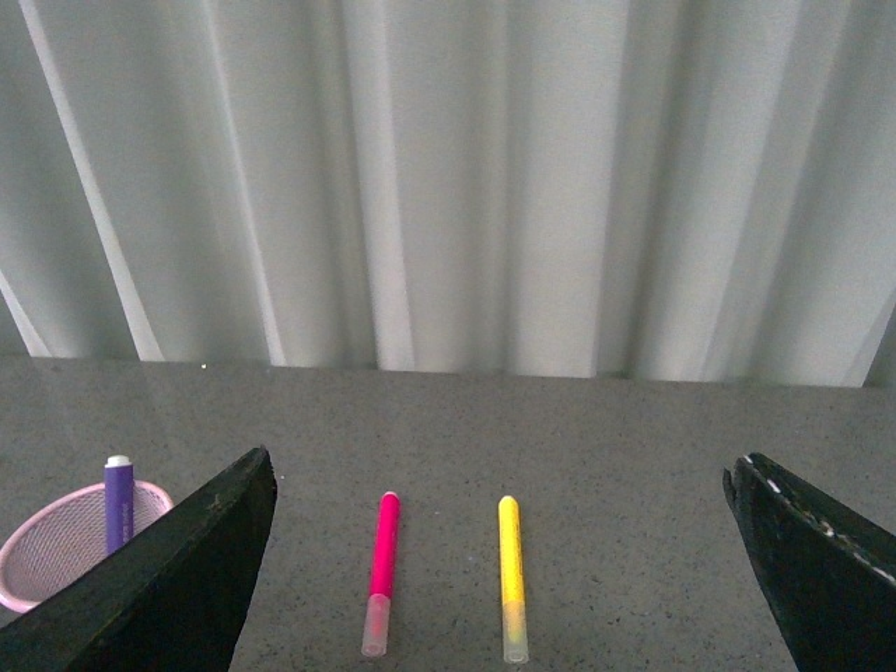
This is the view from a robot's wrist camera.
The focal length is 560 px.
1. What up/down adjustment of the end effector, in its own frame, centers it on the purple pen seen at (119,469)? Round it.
7 in down.
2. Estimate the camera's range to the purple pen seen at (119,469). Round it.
13 in.
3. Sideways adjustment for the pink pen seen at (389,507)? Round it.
2 in to the left.
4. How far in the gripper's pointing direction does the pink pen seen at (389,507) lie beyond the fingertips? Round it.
10 in.
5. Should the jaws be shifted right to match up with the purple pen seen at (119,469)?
Nope.
